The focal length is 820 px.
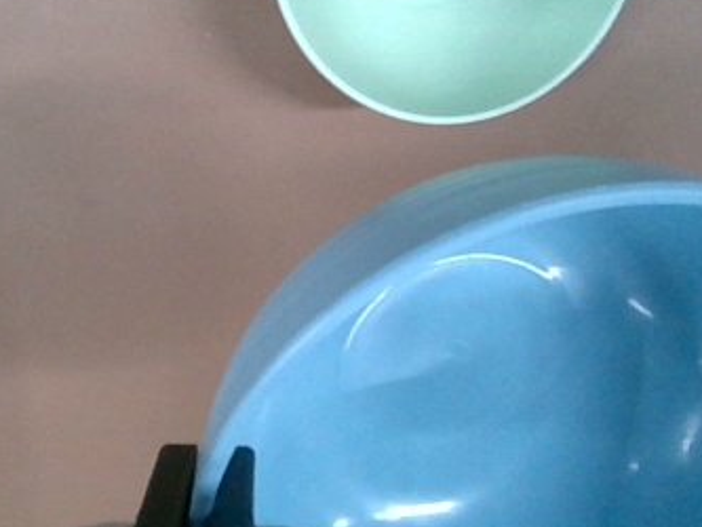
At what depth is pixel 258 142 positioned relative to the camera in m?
0.368

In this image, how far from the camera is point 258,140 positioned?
0.367 meters

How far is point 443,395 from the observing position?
0.651ft

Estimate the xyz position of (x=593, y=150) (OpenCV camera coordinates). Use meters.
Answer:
(0.112, -0.053, 0.393)

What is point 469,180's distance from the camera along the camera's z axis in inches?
5.53

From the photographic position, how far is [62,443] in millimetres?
411

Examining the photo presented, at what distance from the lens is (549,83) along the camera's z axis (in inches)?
12.58

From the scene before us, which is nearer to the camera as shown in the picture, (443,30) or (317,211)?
(443,30)

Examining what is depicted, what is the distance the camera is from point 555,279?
190 mm

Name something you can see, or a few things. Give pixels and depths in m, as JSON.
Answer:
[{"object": "blue bowl", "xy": [587, 414], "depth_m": 0.202}]

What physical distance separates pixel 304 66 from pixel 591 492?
0.223 m

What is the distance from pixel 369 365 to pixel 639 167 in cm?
8.2

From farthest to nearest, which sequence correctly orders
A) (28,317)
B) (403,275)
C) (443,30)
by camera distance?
(28,317) > (443,30) > (403,275)

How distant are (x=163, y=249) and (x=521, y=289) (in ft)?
0.749

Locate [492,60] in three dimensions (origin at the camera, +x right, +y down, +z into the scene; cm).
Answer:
(5.7, -8.3, 33.7)

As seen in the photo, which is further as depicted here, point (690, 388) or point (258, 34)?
point (258, 34)

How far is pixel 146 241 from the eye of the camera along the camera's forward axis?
37.7 centimetres

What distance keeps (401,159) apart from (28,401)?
8.65 inches
